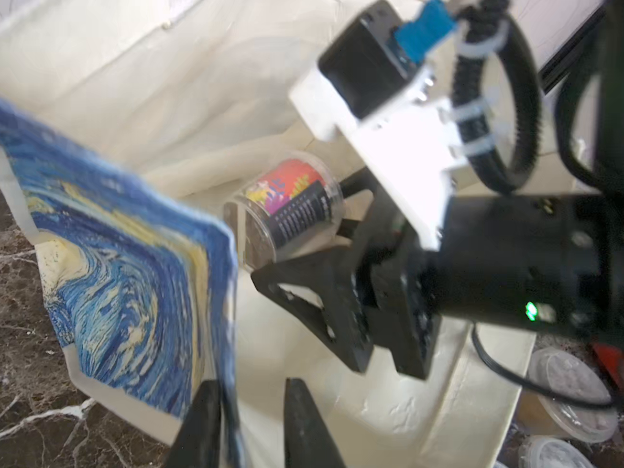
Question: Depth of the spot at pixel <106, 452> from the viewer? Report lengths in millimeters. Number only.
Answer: 247

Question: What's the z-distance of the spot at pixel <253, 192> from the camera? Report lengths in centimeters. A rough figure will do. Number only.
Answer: 19

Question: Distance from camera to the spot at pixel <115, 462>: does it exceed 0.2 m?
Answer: yep

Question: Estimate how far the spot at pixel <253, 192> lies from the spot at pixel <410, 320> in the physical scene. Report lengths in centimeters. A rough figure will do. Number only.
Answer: 10

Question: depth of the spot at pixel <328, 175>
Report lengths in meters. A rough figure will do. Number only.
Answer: 0.22

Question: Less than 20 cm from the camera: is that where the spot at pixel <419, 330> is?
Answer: yep

